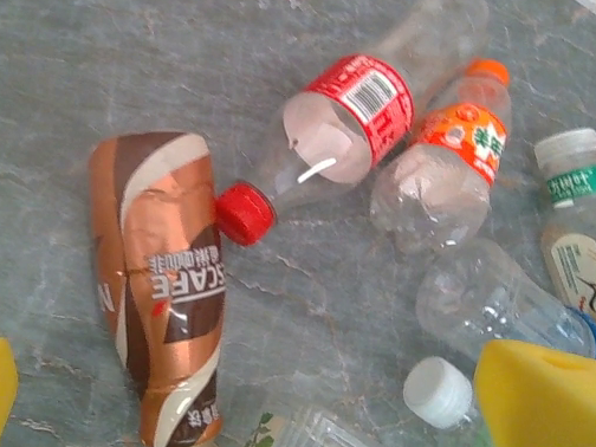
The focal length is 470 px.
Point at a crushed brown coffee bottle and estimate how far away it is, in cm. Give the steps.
Location: (160, 283)
Edges: (100, 308), (225, 298)
Apparent span = √((225 − 100)² + (308 − 298)²) = 125 px
True span ≈ 5.5 cm
Depth = focal length × true span ÷ apparent span = 470 × 5.5 ÷ 125 = 20.7 cm
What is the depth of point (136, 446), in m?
0.219
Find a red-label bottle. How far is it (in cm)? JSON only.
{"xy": [363, 111], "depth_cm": 24.6}
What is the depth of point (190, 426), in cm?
19.5
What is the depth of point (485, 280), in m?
0.245
